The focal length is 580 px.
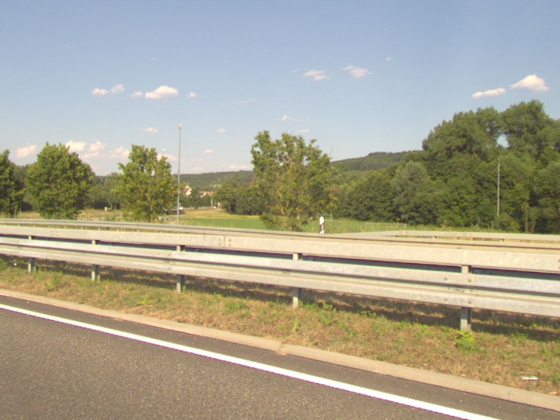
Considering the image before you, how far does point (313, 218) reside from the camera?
40785 mm

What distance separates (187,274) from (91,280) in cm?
355

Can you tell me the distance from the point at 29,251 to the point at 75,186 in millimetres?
50648

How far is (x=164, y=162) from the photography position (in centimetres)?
4941

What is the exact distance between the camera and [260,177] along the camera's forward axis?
1585 inches

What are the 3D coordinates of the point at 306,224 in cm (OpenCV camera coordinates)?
(175, 92, 3999)

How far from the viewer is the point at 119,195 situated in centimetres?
4885

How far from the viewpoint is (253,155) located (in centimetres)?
4035

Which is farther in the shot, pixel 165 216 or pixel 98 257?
pixel 165 216

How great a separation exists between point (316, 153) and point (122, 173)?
60.6 feet

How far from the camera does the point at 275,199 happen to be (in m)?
41.4

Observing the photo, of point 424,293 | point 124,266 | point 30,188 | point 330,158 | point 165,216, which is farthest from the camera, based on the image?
point 30,188

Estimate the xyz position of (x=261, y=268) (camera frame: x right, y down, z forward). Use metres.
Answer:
(-0.26, 0.75, 7.77)

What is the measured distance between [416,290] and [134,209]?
48.1m

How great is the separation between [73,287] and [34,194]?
52852mm

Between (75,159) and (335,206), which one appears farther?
(75,159)

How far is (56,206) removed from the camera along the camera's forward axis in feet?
188

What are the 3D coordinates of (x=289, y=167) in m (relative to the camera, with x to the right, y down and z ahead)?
(0.62, -2.98, 41.46)

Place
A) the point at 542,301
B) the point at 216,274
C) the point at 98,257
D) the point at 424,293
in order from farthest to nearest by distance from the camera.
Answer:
the point at 98,257 > the point at 216,274 > the point at 424,293 > the point at 542,301

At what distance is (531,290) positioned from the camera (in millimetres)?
5875

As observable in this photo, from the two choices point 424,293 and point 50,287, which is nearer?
point 424,293

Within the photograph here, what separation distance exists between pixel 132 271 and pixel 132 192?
40025 millimetres

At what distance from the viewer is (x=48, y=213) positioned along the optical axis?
58.2 meters
